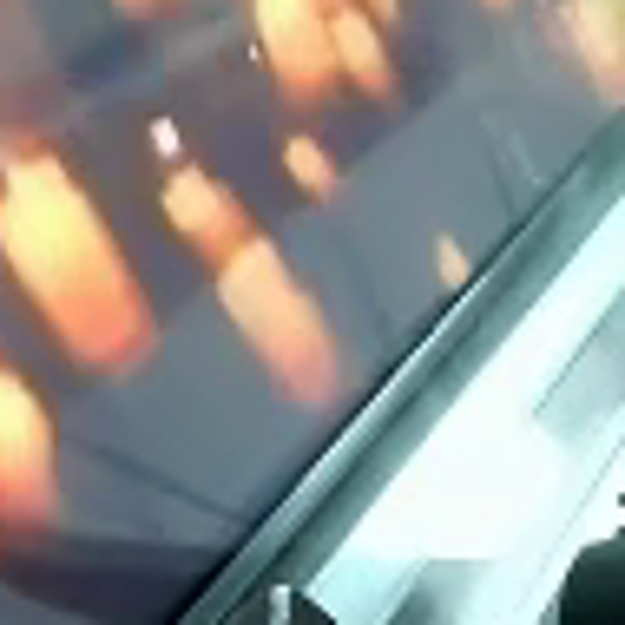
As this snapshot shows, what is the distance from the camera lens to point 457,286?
0.76 metres

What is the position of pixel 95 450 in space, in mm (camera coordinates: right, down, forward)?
(-76, 48, 548)

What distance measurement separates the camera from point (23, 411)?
526mm

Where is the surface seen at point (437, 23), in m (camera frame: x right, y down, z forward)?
(0.061, -0.141, 0.786)

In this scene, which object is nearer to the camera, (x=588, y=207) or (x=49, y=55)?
(x=49, y=55)

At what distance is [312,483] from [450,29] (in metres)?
0.27

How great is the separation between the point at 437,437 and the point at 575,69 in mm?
278

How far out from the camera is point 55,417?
536mm

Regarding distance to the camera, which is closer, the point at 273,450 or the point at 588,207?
the point at 273,450

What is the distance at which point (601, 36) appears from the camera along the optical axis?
924mm

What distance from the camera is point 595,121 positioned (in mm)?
902

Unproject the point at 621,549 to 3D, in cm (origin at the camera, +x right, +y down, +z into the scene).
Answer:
(14.6, 11.2, 74.4)

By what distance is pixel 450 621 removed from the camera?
698 millimetres

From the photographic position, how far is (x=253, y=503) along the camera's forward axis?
0.61 meters

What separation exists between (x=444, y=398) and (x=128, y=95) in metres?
0.22

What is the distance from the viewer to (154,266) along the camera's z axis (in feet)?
1.94

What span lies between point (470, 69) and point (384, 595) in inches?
11.13

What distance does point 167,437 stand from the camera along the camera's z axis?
22.81 inches

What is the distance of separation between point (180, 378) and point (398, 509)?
0.14 m

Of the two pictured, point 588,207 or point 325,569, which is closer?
point 325,569

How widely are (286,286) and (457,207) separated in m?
0.15
